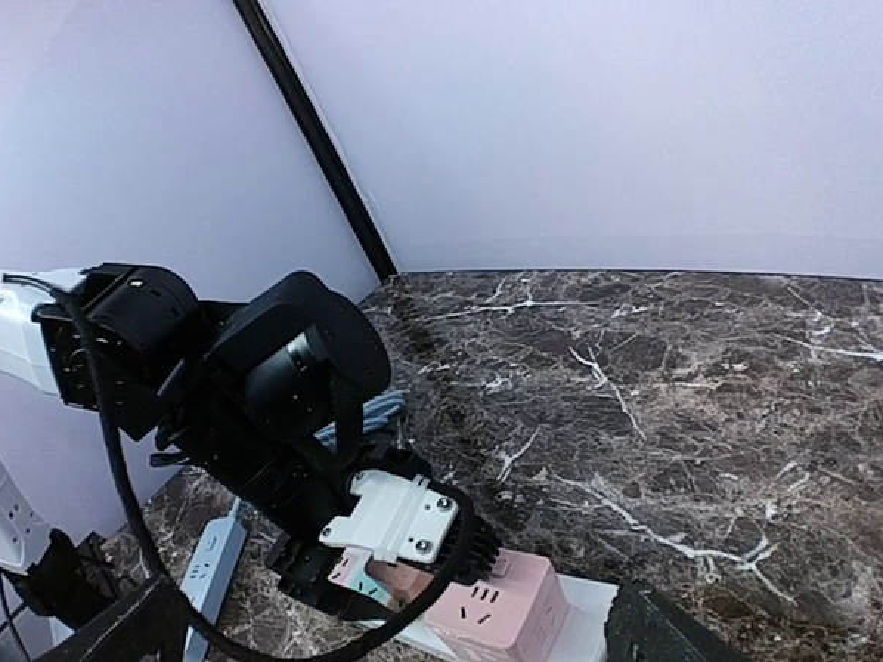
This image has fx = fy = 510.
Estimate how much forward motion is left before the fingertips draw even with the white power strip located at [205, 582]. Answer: Approx. 24.1 centimeters.
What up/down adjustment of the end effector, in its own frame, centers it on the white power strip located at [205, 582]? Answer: Move 30.7 centimeters down.
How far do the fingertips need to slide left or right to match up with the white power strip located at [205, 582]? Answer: I'd say 19.1 centimeters left.
